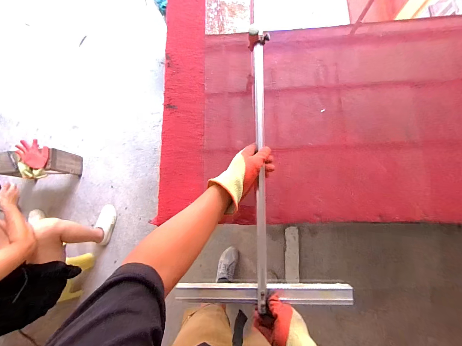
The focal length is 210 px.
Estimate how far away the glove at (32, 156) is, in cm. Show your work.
Endpoints: (34, 139), (34, 179)
Actual span ≈ 23.2 cm
Span in the image = 179 - 139 = 40 px
Depth = focal length · actual span / span in the image = 210 · 23.2 / 40 = 121.8 cm
